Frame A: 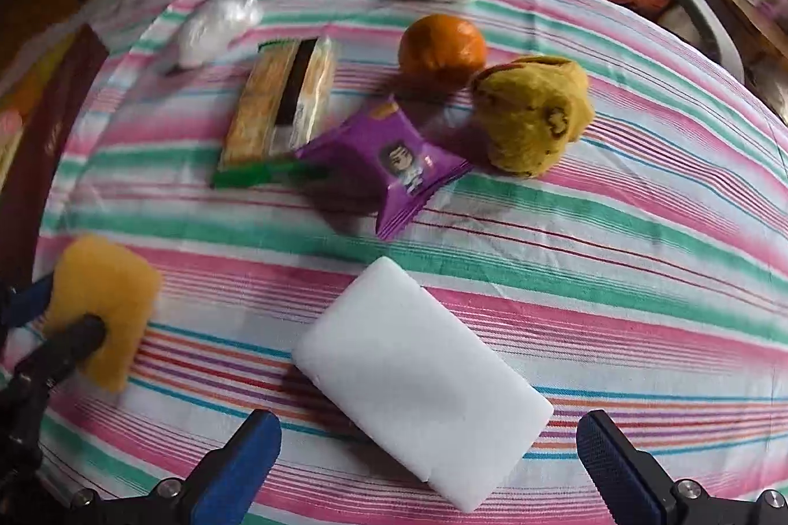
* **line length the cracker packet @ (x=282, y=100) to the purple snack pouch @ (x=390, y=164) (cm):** 8
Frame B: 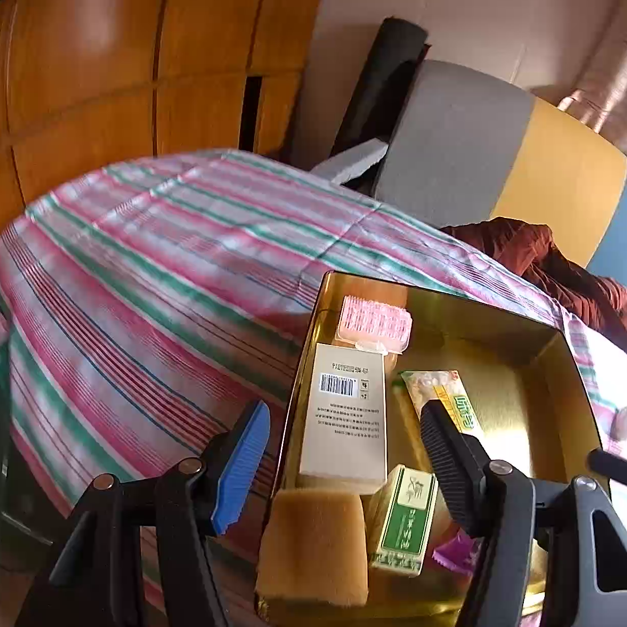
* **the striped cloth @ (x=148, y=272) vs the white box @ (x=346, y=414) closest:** white box
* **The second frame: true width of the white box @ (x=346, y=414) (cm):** 5
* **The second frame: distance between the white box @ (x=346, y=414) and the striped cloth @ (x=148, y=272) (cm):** 27
